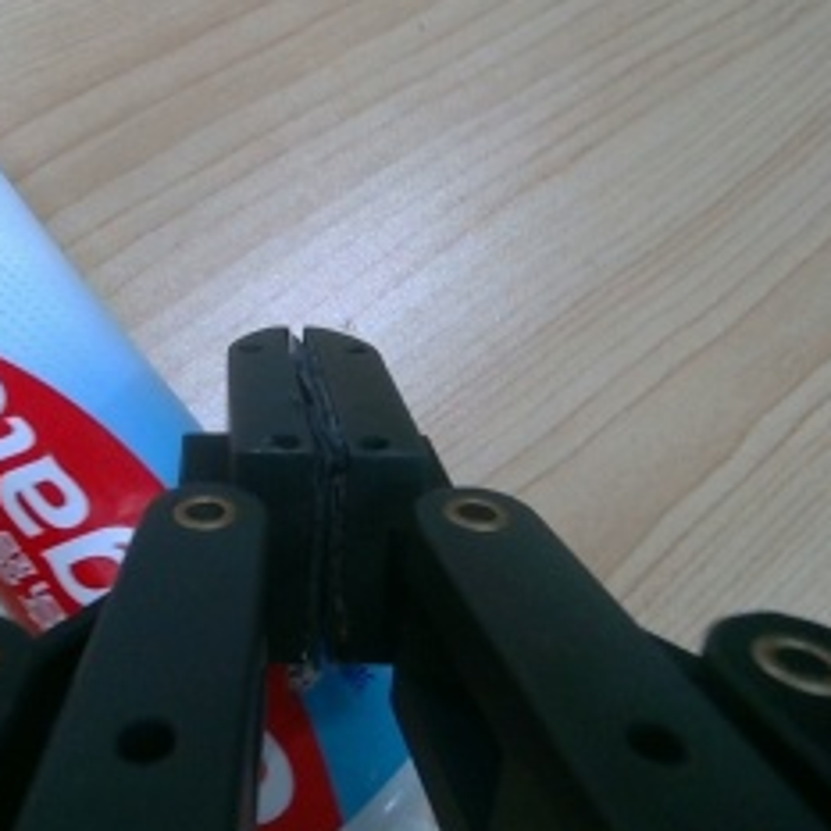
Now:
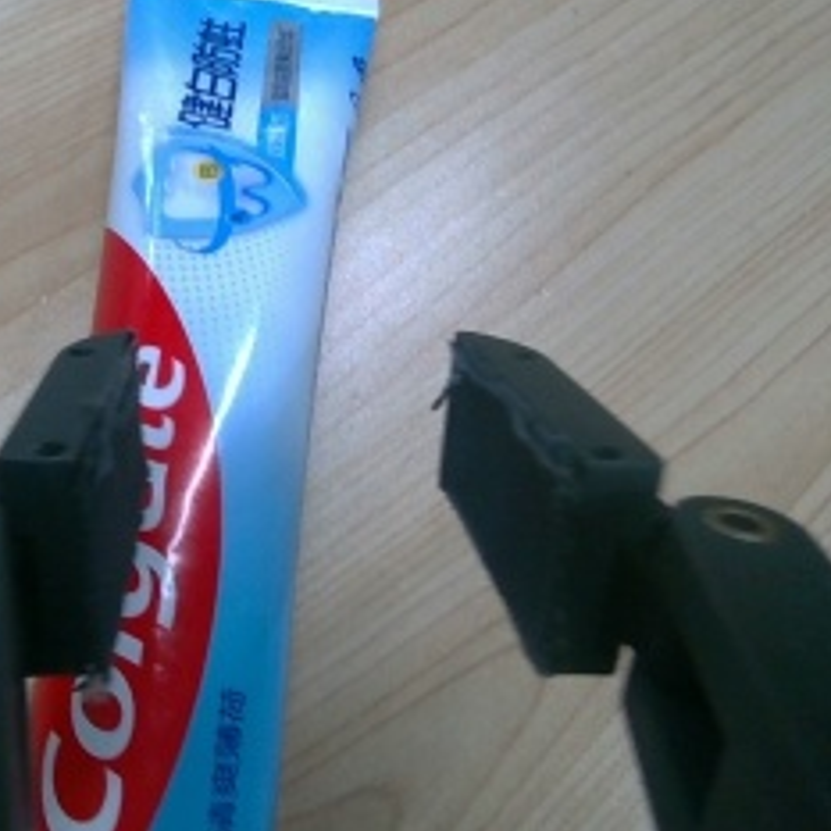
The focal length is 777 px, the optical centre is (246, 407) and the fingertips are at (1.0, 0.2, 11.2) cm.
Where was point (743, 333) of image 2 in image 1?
[573, 378]
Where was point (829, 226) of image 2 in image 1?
[675, 264]
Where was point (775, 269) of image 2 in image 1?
[614, 309]
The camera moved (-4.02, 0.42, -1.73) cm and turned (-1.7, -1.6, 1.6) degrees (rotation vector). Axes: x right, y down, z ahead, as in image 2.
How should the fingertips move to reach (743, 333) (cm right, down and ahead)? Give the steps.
In image 1: (573, 378)
Lens distortion: small
Without the rotation = (573, 378) rotated by (1.7, 1.6, -1.6) degrees = (598, 345)
Shift in x = 598 - 743 = -145 px
Pixels from centre = 598 - 246 = 352 px
Depth = (focal length × move right - pixels from centre × move ahead) / shift = (777 × (-4.02) - 352 × (-1.73)) / (-145) = (-3123.54 - (-608.96)) / (-145) = -2514.58 / (-145) = 17.3 cm
Right of the camera = (x - centre x) × depth / focal length = (743 - 246) × 17.3 / 777 = 11.1 cm
Down from the camera = (y - centre y) × depth / focal length = (333 - 407) × 17.3 / 777 = -1.6 cm
Offset = (right, down, depth) - fingertips = (11.1, -1.6, 17.3) - (1.0, 0.2, 11.2) = (10.1, -1.8, 6.1) cm
Would the fingertips close on that exact spot? no
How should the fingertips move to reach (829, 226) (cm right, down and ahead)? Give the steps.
In image 1: (675, 264)
Lens distortion: small
Without the rotation = (675, 264) rotated by (1.7, 1.6, -1.6) degrees = (702, 225)
Shift in x = 702 - 829 = -127 px
Pixels from centre = 702 - 246 = 456 px
Depth = (focal length × move right - pixels from centre × move ahead) / shift = (777 × (-4.02) - 456 × (-1.73)) / (-127) = (-3123.54 - (-788.88)) / (-127) = -2334.66 / (-127) = 18.4 cm
Right of the camera ≈ 14.0 cm
Down from the camera ≈ -4.3 cm
Offset = (right, down, depth) - fingertips = (14.0, -4.3, 18.4) - (1.0, 0.2, 11.2) = (13.0, -4.5, 7.2) cm
Would the fingertips close on that exact spot? no
